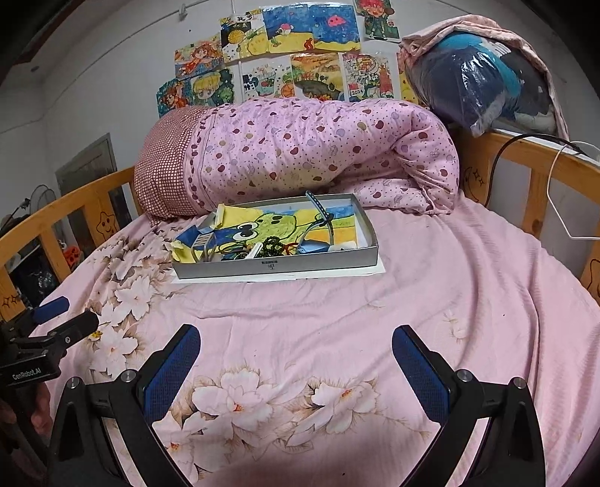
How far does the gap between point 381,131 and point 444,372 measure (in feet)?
1.565

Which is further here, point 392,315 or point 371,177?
point 371,177

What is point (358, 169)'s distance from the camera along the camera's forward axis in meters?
0.525

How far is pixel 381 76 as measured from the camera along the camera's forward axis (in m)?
0.878

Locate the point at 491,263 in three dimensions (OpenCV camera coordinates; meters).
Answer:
(0.281, 0.004, 0.244)

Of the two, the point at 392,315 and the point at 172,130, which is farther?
the point at 172,130

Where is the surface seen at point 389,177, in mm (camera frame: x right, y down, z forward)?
(230, -207, 509)

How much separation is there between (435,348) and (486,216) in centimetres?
36.5

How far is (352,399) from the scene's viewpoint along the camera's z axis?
0.544ft

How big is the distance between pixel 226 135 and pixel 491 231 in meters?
0.654

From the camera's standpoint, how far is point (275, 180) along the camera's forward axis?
1.665ft

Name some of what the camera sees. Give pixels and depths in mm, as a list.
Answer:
- rolled pink quilt [319, 150]: 448 mm

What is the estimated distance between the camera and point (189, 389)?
19.4cm

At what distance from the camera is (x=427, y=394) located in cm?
6.9

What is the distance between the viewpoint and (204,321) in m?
0.282

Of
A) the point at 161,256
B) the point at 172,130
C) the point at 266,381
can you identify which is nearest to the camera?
the point at 266,381

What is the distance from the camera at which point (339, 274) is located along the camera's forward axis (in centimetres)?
33.3

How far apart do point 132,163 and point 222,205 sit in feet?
3.957
